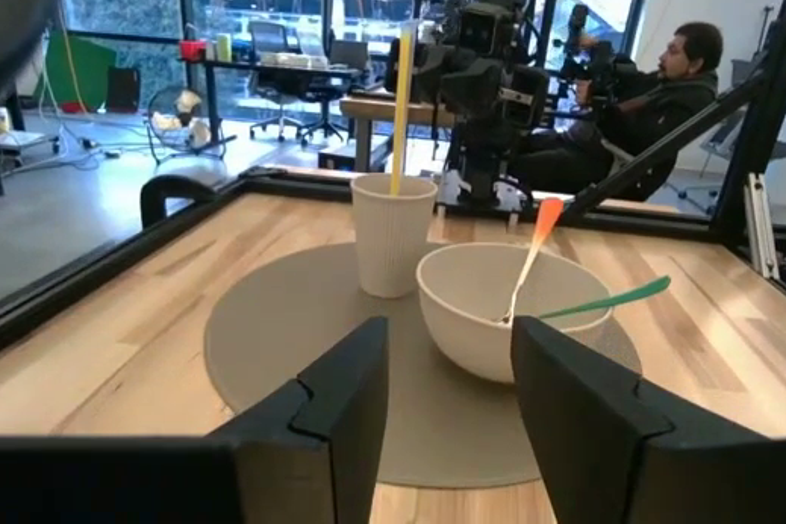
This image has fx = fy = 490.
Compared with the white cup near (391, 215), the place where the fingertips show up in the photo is lower.
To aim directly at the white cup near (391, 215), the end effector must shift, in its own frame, down.
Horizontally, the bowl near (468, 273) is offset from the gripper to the right.
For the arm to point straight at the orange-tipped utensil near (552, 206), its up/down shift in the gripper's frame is 6 cm down.
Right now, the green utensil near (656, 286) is 28 cm from the gripper tips.
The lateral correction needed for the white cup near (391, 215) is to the left.
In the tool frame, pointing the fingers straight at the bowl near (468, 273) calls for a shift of 4 cm right and 11 cm down.
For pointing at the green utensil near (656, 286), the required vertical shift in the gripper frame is down.
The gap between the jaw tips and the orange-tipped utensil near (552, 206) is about 38 cm.
